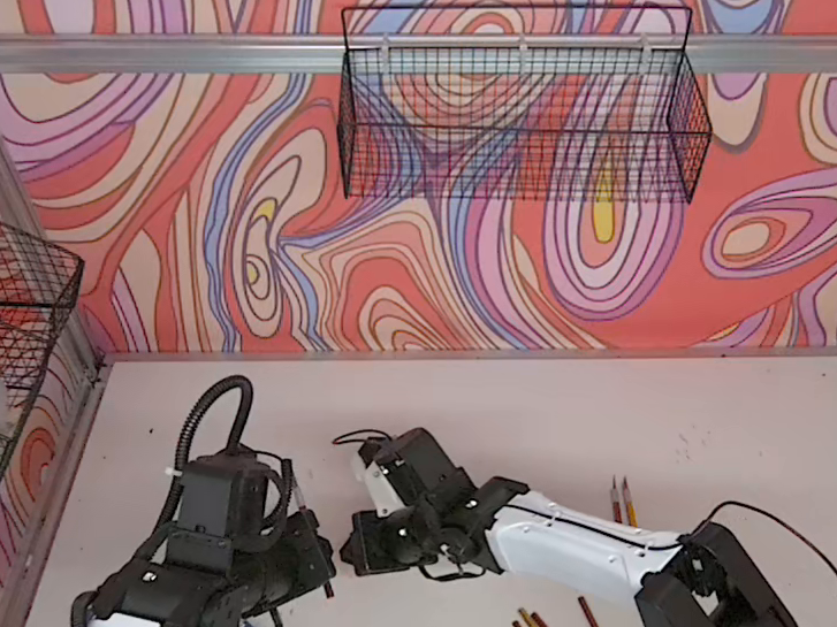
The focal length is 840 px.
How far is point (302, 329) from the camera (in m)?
1.23
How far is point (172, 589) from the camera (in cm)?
56.8
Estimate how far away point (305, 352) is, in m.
1.26
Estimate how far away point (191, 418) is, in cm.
62.1
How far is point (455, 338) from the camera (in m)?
1.25
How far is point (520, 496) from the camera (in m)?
0.75
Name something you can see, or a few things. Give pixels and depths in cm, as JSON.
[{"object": "yellow knife centre group", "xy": [522, 613], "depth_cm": 96.2}]
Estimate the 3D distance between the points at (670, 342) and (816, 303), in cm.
21.0
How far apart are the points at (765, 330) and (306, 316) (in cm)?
67.6
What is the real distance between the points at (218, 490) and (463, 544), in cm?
23.6
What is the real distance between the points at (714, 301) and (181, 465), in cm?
85.4
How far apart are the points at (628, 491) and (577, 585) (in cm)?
41.2
